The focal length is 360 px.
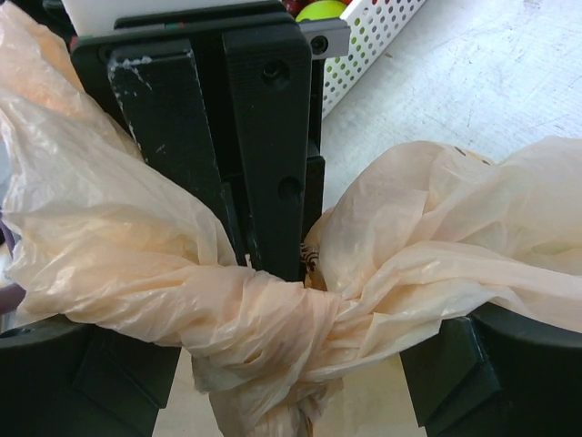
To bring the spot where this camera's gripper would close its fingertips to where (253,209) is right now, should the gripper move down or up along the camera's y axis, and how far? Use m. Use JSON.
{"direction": "up", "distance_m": 0.021}

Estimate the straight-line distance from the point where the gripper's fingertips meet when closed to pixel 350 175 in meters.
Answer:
0.229

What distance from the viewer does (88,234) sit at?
8.8 cm

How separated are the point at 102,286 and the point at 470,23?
385 millimetres

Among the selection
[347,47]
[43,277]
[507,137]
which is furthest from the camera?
[507,137]

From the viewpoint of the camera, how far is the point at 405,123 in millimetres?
341

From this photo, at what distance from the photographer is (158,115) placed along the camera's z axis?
0.278 ft

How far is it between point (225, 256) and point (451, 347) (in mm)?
64

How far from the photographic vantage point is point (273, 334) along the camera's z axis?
0.306 feet

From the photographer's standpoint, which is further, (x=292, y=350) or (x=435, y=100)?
(x=435, y=100)

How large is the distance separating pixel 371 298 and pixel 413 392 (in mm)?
42

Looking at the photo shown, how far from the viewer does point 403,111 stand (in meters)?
0.347

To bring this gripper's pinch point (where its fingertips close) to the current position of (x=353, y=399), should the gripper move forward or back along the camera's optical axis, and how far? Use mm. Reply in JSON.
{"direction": "forward", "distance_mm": 134}

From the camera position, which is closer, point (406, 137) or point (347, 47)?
point (347, 47)

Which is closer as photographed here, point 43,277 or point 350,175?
point 43,277

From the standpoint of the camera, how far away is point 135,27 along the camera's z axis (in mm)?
89

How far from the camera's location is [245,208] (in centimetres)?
10.3

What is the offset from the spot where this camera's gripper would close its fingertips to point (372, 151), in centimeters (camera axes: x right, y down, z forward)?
(8.5, -8.4, 20.5)

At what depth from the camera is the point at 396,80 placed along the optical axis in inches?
14.35

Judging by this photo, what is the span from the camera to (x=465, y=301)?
88mm

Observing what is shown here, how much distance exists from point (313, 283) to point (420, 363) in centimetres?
4.4

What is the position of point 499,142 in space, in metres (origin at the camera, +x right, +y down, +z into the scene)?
(0.167, -0.059, 0.281)

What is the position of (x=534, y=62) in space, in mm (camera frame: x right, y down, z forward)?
(198, -125, 286)

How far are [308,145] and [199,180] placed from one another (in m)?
0.052

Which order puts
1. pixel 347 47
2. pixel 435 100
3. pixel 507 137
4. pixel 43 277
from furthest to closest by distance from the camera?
pixel 435 100 > pixel 507 137 > pixel 347 47 > pixel 43 277

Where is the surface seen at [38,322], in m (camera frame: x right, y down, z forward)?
(-0.057, 0.024, 0.080)

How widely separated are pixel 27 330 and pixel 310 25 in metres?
0.105
